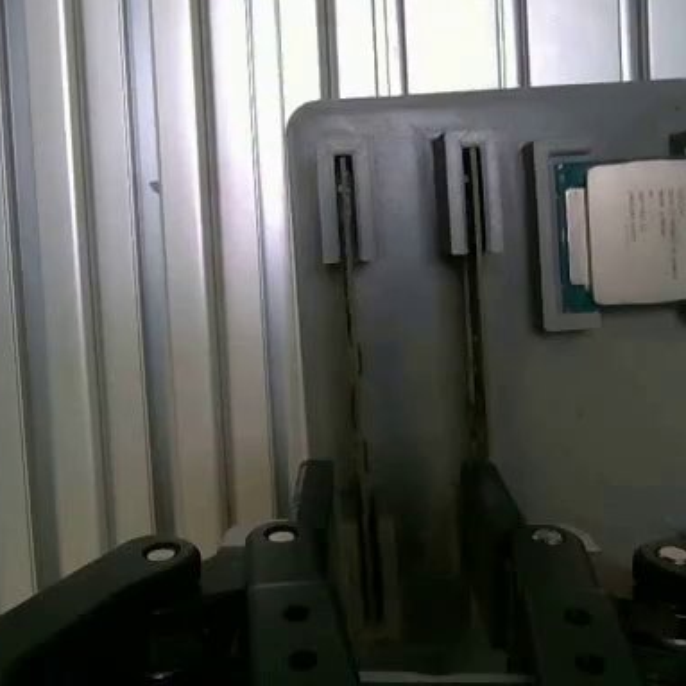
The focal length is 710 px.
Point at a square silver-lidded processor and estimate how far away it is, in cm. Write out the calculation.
Location: (651, 206)
Opposite edges: (647, 160), (654, 301)
Span in the image = sqrt((654 - 647)^2 + (301 - 160)^2) = 141 px
Actual span ≈ 4.2 cm
Distance from the camera = focal length * actual span / span in the image = 710 * 4.2 / 141 = 21.1 cm
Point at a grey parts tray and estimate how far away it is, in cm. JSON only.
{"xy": [645, 425], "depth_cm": 22.5}
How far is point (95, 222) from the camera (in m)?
0.230
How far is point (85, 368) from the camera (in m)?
0.231
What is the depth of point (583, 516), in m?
0.225
